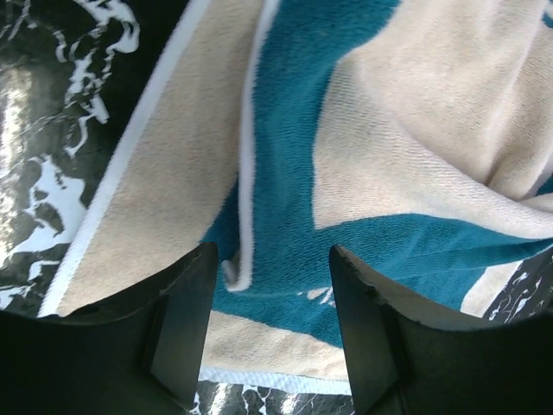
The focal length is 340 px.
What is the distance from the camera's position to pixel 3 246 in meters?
0.14

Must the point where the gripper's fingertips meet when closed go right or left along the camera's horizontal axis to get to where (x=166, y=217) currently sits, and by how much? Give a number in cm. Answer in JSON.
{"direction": "left", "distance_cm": 5.0}

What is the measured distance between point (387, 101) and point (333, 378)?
0.685 feet

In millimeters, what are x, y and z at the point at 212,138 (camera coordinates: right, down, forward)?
(-29, -33, 153)

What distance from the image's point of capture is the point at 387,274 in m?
0.23

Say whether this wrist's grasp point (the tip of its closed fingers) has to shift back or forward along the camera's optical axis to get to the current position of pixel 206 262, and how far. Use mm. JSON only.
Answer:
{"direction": "back", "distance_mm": 25}

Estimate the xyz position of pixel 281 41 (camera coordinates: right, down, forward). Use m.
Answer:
(0.001, -0.066, 0.131)

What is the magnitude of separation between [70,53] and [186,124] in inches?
1.86

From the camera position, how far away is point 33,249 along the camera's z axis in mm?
141

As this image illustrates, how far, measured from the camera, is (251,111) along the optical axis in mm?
138

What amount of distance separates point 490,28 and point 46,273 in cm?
24.1

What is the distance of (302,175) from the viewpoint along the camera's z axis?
16.8cm

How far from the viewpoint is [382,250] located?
0.21 metres

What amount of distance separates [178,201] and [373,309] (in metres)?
0.11

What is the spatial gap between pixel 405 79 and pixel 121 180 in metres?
0.15

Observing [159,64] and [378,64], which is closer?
[159,64]

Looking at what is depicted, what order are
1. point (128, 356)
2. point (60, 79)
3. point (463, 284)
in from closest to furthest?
point (128, 356), point (60, 79), point (463, 284)

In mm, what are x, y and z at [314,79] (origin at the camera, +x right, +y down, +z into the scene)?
(16, -57, 146)

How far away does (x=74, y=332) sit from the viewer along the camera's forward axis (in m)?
0.05

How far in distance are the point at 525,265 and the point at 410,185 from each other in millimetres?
245

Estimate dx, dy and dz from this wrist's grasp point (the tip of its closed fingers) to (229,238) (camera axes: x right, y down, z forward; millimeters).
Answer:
(-23, -5, 25)

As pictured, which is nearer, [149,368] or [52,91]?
[149,368]

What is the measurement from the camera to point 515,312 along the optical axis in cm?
37.3

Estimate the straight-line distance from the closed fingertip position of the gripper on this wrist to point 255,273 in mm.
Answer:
28

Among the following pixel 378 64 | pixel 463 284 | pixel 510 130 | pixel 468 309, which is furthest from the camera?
pixel 468 309

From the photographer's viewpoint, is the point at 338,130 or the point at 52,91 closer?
the point at 52,91

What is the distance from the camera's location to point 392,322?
0.07 metres
